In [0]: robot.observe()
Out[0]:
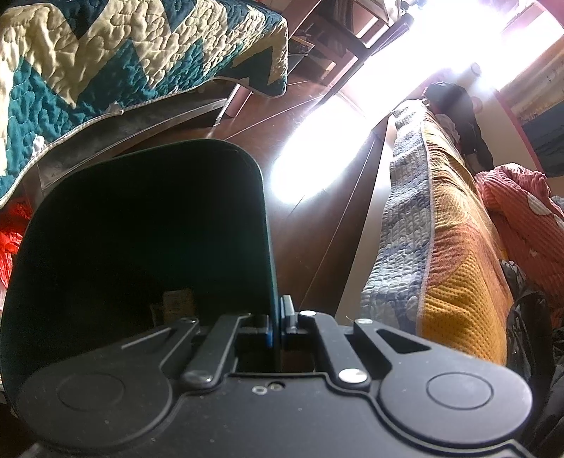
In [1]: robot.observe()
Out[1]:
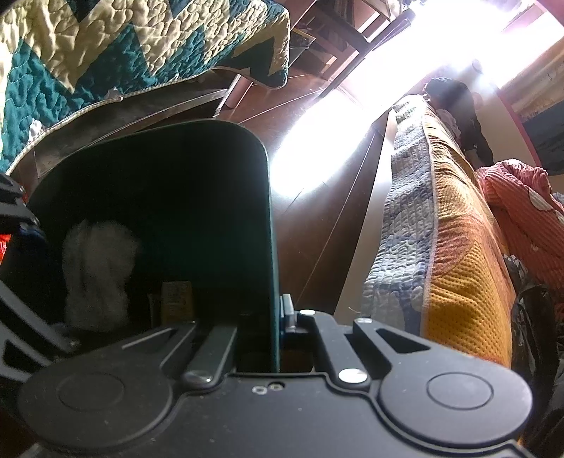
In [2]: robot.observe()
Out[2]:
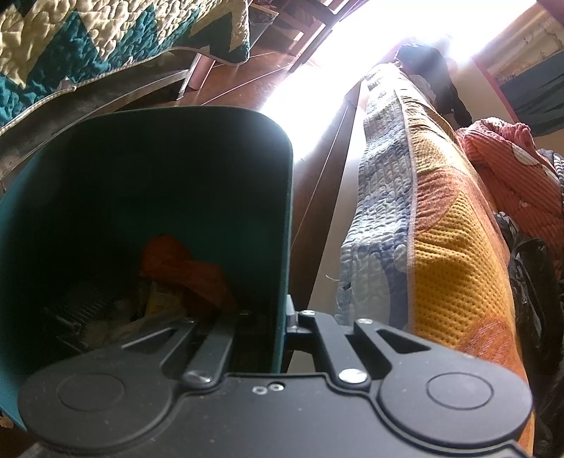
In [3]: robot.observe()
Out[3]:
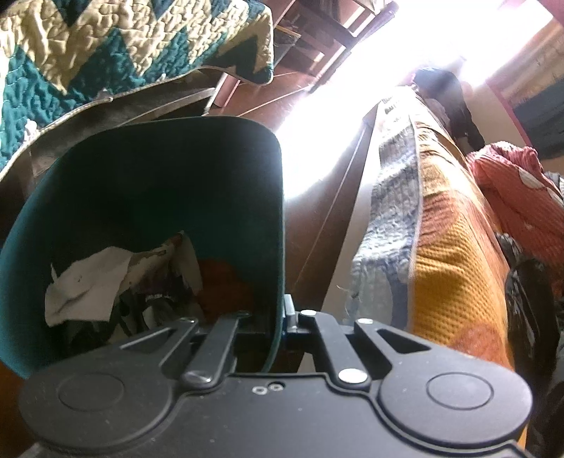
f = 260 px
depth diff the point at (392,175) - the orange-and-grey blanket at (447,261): 22.5 centimetres
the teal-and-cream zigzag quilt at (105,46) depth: 20.0 centimetres
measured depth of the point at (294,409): 4.6 centimetres
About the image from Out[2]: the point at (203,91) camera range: 70.2 centimetres
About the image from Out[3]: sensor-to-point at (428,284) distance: 19.6 centimetres
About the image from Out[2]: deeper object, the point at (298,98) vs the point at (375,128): the point at (298,98)
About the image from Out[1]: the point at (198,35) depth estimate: 29.8 centimetres
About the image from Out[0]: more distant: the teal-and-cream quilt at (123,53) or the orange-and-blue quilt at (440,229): the orange-and-blue quilt
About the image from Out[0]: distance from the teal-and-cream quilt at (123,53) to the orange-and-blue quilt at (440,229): 45.2 centimetres
